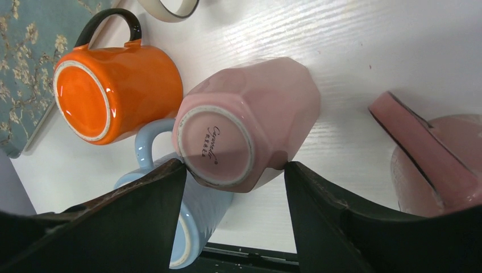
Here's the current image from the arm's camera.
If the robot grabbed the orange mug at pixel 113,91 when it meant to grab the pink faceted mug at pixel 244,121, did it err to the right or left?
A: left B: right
A

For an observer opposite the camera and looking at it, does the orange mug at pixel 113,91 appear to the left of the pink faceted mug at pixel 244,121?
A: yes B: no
B

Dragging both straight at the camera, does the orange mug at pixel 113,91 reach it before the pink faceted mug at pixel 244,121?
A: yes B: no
B

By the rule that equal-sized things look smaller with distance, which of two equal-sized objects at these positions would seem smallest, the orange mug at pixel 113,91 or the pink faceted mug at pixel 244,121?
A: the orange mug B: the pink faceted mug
A

